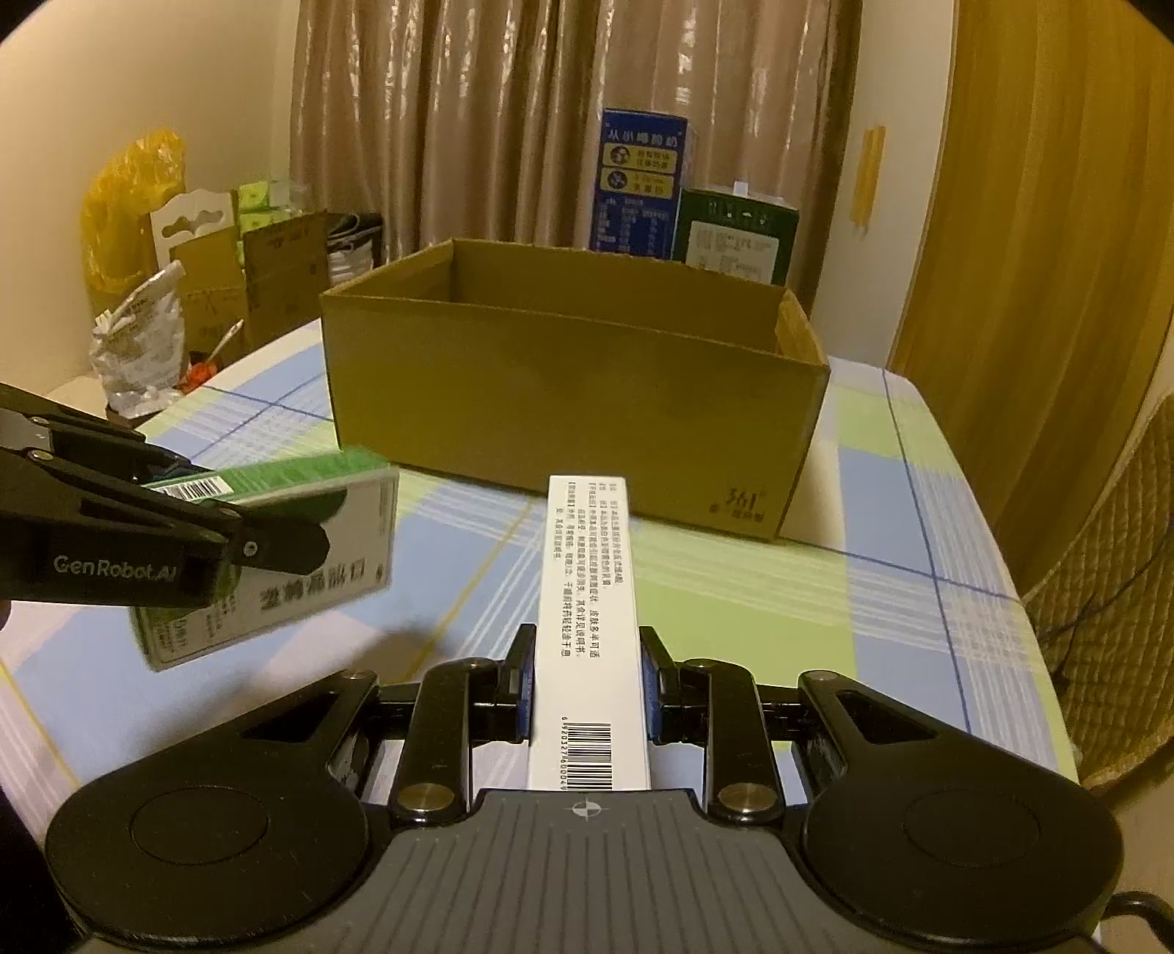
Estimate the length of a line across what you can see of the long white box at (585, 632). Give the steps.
Real span ≈ 2.3 cm
Endpoints: (537, 632), (638, 632)
Span in the image = 638 - 537 = 101 px
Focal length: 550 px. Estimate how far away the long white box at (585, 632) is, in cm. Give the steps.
Distance = focal length * real span / span in the image = 550 * 2.3 / 101 = 12.5 cm
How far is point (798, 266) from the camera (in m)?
1.31
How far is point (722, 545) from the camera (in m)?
0.35
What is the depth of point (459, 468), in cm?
37.8
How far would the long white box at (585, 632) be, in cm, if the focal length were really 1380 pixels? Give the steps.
Distance = focal length * real span / span in the image = 1380 * 2.3 / 101 = 31.4 cm
